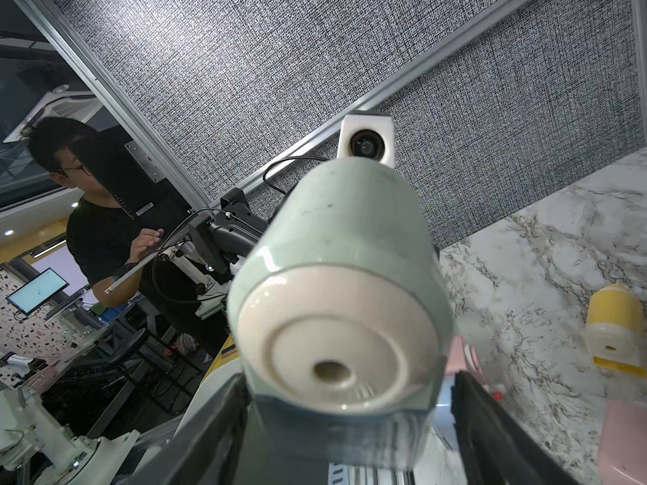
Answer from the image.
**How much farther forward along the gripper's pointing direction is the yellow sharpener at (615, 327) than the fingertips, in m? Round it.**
0.17 m.

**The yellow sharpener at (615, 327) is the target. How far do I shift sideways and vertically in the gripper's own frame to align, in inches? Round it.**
The gripper should go 11 in right and 5 in down.

